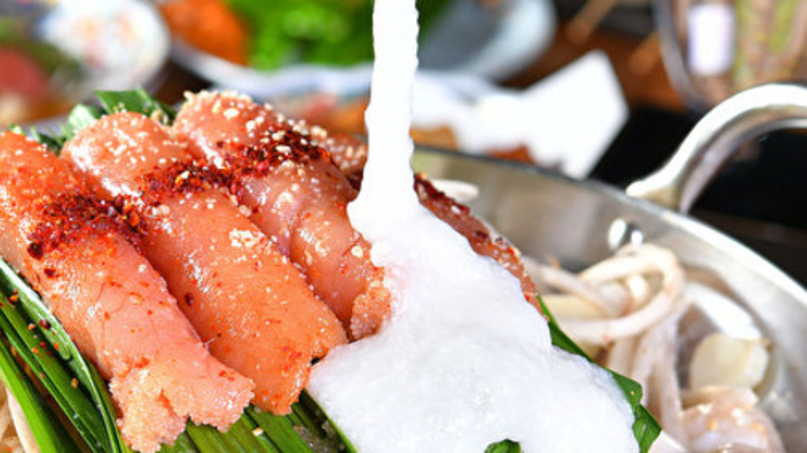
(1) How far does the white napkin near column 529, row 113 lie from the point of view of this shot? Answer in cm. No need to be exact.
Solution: About 74 cm.
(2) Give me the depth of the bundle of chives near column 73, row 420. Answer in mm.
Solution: About 483 mm.
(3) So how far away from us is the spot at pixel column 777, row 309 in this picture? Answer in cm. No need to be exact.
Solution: About 55 cm.
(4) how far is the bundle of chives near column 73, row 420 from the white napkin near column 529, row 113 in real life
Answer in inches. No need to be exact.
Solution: About 12 in.
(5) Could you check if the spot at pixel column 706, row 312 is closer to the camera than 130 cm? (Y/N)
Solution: Y.
